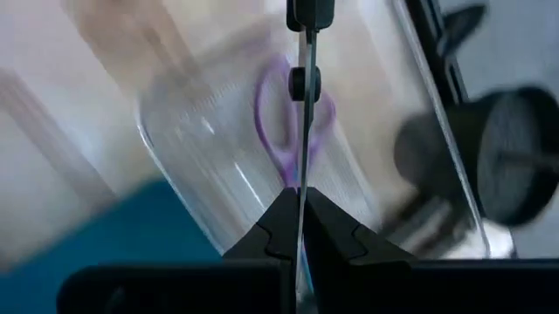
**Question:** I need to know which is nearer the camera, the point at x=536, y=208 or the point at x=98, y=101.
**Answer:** The point at x=98, y=101

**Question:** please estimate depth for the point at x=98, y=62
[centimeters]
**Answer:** Approximately 19.4 centimetres

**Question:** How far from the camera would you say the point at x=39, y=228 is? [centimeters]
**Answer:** Approximately 19.1 centimetres

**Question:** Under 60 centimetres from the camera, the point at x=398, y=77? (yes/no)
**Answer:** Yes

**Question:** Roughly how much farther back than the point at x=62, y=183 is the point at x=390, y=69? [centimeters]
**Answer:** Approximately 9.8 centimetres

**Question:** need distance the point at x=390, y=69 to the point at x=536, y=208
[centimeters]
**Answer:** Approximately 18.4 centimetres

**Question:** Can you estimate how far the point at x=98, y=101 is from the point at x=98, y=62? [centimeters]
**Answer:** Approximately 2.7 centimetres

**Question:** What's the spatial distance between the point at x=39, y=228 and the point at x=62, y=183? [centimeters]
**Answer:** Approximately 3.3 centimetres

